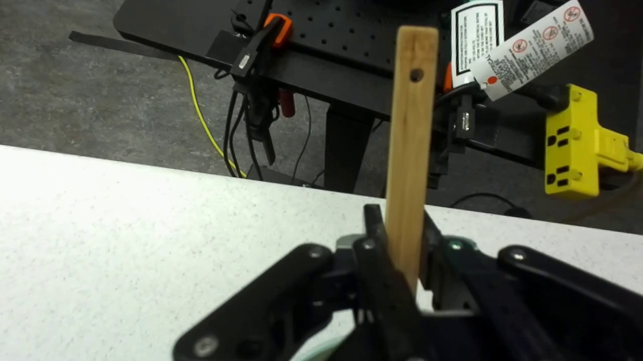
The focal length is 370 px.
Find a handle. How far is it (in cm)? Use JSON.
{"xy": [410, 130], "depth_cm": 12.9}
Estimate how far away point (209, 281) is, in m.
0.303
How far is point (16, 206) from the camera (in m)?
0.327
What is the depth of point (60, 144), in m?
1.255
